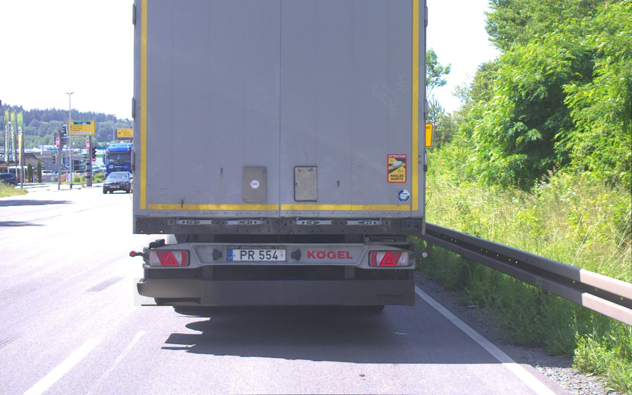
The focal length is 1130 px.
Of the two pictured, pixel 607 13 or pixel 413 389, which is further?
pixel 607 13

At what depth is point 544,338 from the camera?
10.3 metres

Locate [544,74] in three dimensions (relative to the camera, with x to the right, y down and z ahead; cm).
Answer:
(581, -298, 2836)

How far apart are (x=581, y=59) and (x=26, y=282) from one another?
18125 mm

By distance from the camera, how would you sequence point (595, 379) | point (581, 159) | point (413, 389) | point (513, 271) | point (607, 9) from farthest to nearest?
point (607, 9), point (581, 159), point (513, 271), point (595, 379), point (413, 389)

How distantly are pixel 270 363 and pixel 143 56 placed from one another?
2.73 metres

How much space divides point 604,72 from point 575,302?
17298mm

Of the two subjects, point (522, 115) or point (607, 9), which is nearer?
point (522, 115)

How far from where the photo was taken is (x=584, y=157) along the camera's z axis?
24.4m

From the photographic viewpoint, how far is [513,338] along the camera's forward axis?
10.4 metres

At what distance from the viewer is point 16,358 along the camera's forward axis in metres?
9.32

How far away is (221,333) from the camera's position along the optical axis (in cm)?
1071

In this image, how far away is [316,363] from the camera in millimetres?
9274

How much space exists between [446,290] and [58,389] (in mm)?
8278

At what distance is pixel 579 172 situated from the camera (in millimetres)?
24166

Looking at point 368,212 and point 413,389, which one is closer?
point 413,389

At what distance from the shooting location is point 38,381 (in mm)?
8419

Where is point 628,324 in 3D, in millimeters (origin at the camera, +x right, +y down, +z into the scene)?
(2293, 943, 8206)

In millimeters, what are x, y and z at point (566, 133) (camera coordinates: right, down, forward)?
(6408, -1516, 28547)

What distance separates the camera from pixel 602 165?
24.9 metres

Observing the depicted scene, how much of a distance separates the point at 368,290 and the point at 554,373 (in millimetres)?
1726

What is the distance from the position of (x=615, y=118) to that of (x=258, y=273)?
1222cm

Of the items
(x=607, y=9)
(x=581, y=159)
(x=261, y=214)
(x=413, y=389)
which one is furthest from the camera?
(x=607, y=9)
